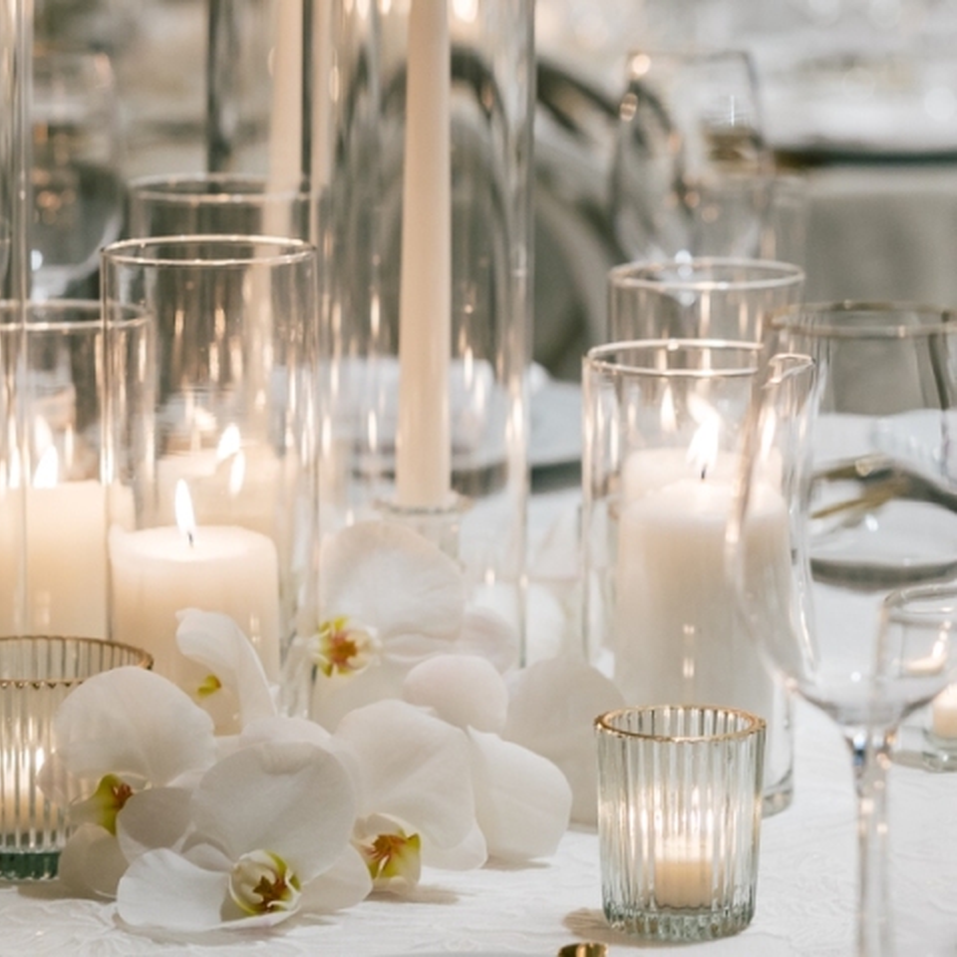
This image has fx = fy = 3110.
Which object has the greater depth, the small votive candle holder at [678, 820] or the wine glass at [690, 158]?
The wine glass is farther.
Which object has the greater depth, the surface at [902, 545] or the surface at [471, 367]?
The surface at [471, 367] is farther.
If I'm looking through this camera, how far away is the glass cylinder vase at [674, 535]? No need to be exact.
Its depth is about 4 feet.
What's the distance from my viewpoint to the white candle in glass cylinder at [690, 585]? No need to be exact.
4 feet from the camera.
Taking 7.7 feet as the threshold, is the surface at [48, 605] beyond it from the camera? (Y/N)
N
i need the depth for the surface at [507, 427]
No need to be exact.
5 feet.
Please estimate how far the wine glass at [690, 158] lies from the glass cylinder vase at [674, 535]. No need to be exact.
That's roughly 2 feet.
